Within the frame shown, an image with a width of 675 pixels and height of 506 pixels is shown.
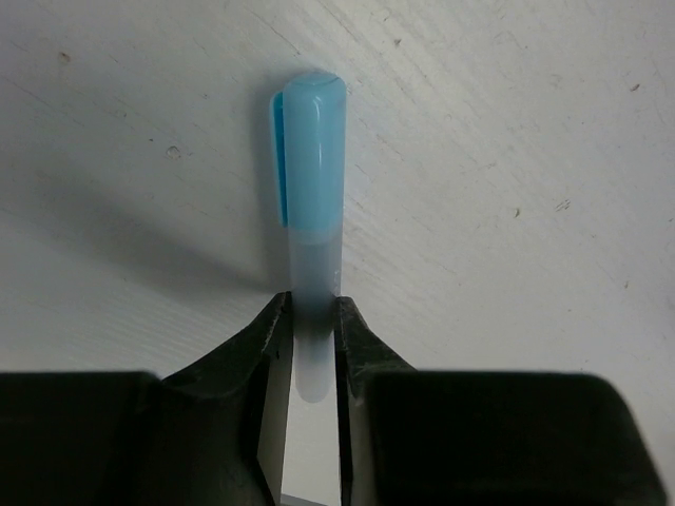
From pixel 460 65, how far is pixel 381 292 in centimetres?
8.6

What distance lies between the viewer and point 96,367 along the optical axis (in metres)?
0.16

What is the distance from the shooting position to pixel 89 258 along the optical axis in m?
0.14

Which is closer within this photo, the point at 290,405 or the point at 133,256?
the point at 133,256

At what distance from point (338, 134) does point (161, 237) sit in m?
0.07

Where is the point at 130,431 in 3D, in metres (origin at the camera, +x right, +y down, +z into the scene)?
(-0.017, 0.015, 0.034)

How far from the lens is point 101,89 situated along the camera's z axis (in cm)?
11.2

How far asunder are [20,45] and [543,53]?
0.15 m

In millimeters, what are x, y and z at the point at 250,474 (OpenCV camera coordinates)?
(-14, 37, 71)

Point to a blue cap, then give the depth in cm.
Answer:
[313,158], 11.2 cm

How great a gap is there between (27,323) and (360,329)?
0.394 ft

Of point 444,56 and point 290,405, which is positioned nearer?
point 444,56

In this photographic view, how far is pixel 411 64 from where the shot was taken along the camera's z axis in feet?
0.41

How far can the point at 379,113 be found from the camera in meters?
0.13

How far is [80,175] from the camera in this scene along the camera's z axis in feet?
0.40

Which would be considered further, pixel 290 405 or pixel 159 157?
pixel 290 405

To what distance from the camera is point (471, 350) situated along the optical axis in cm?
19.6

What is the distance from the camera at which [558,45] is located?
129 mm
